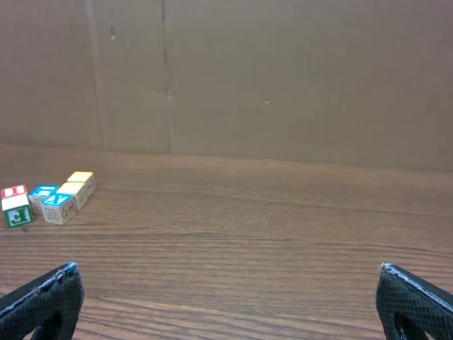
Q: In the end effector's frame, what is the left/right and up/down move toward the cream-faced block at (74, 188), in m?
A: 0.225 m to the left, 0.138 m down.
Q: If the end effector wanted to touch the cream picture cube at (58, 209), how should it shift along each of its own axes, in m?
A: 0.226 m to the left, 0.146 m down, 0.273 m forward.
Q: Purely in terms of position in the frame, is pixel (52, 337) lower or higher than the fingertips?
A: Lower.
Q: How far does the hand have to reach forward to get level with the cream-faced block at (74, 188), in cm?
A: Approximately 31.7 cm.
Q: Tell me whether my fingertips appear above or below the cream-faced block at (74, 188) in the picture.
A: Below.
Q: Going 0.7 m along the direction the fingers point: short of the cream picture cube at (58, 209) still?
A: No.
